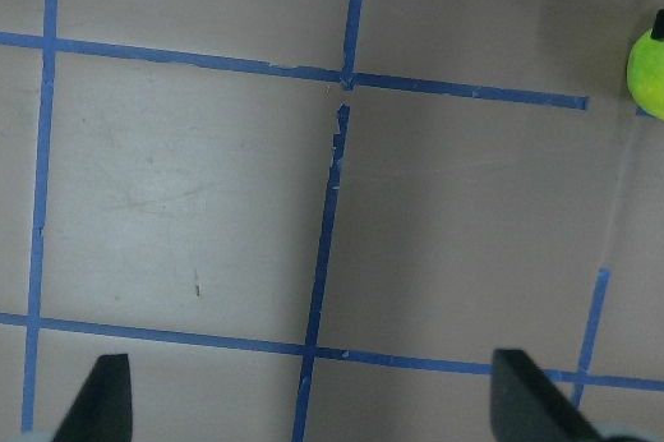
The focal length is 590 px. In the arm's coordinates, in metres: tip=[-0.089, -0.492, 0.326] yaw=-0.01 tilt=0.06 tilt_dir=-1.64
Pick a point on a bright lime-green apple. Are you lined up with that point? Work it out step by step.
Bright lime-green apple: pixel (648, 56)
Going straight down, the gripper lands at: (278, 154)
Offset right in the image ≈ 0.271 m
Offset up in the image ≈ 0.080 m
Image right, in the arm's axes = (cos(yaw), sin(yaw)) = (cos(-0.01), sin(-0.01)) = (1.000, -0.010)
Image up, in the arm's axes = (-sin(yaw), cos(yaw)) = (0.010, 1.000)
Move = offset right · image right + offset up · image up = 0.271 · (1.000, -0.010) + 0.080 · (0.010, 1.000) = (0.272, 0.077) m
New position = tip + move = (-0.089, -0.492) + (0.272, 0.077) = (0.183, -0.415) m
Length of the move = √(0.272² + 0.077²) = 0.283 m
Lined up (within 0.02 m)? 0.283 ≥ 0.02, so no
